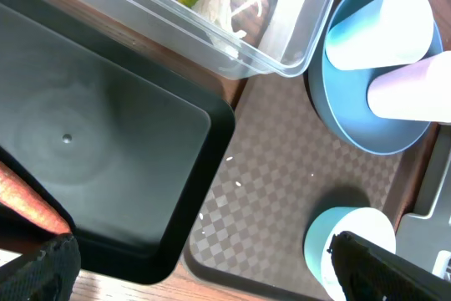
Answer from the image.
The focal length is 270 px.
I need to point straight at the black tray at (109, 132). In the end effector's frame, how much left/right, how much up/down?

Move 0.090 meters to the left and 0.027 meters down.

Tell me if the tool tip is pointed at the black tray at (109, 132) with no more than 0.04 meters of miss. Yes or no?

no

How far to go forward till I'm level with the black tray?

I'd say 0.172 meters.

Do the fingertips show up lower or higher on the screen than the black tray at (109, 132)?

The fingertips are lower in the camera image.

